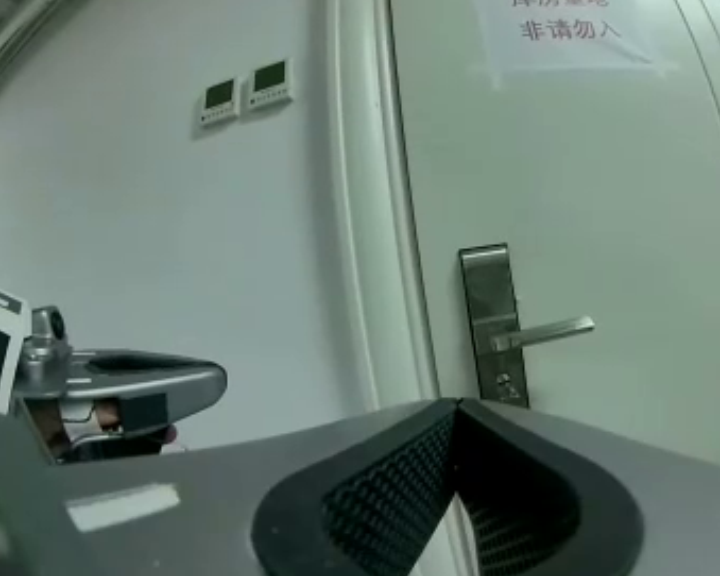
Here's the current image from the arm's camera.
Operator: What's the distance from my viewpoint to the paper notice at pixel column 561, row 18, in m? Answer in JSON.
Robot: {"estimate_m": 0.345}
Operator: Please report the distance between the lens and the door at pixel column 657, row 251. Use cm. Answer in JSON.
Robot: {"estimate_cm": 33.0}
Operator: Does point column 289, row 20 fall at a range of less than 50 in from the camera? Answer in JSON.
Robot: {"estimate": true}
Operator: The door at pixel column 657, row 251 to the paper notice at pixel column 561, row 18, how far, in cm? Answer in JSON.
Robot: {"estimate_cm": 42.2}
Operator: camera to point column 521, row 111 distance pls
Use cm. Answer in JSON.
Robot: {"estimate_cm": 38.3}
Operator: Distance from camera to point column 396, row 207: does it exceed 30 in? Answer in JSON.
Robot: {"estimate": false}
